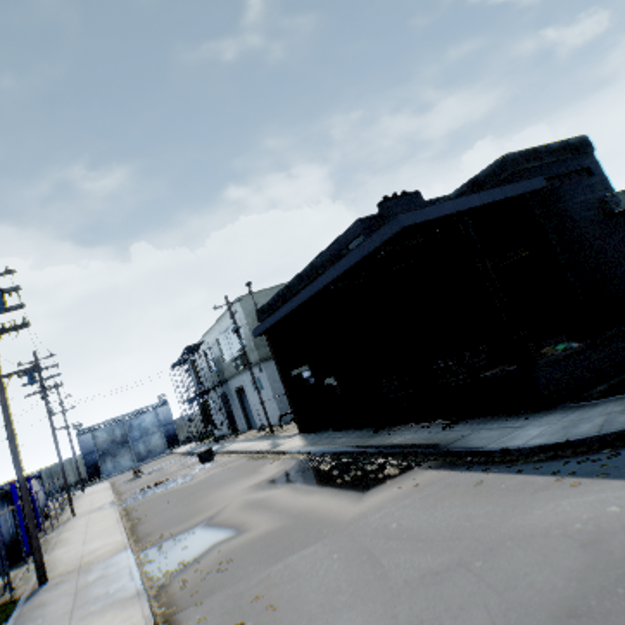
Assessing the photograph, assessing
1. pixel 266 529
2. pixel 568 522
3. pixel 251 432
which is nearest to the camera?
pixel 568 522

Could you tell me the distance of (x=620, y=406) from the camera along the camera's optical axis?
12666 millimetres

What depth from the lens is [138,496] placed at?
32.6 meters

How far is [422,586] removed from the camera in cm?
805

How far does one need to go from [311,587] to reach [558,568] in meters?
3.84

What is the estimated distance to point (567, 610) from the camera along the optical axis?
6.32 m

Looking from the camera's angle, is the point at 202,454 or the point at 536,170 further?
the point at 202,454

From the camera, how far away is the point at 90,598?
504 inches

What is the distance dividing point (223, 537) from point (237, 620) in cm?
596

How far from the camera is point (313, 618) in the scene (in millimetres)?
8242

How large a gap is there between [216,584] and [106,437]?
207ft

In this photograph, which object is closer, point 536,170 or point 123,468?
point 536,170

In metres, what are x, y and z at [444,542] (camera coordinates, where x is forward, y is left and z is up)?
(9.26, -1.94, -3.44)

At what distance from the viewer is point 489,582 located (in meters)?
7.49

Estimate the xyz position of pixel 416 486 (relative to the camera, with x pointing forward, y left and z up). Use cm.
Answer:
(1308, -220, -370)

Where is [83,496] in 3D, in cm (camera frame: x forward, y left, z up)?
(4639, 1903, -1480)

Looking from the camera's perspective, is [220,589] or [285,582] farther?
[220,589]

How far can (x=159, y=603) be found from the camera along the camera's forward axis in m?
11.3

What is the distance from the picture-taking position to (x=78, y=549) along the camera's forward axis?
20.0 m

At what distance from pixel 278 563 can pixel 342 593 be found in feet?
8.97

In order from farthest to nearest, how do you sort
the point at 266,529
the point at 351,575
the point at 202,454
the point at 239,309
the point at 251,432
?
the point at 251,432 → the point at 239,309 → the point at 202,454 → the point at 266,529 → the point at 351,575

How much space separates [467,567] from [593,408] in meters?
6.83

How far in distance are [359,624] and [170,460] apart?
51.4m
